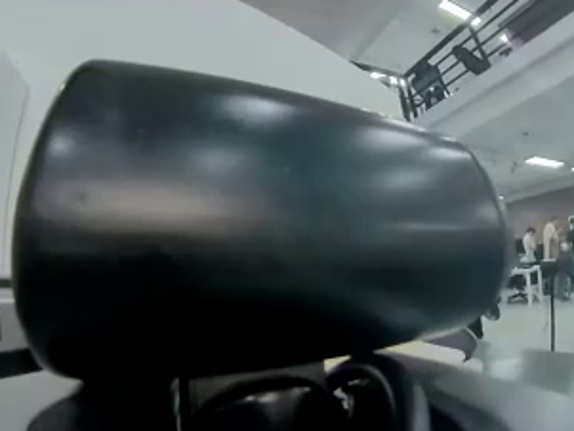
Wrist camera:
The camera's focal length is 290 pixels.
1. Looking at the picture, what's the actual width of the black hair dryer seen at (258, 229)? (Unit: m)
Approx. 0.074 m.
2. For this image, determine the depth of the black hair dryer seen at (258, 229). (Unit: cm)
Approx. 6.1 cm.
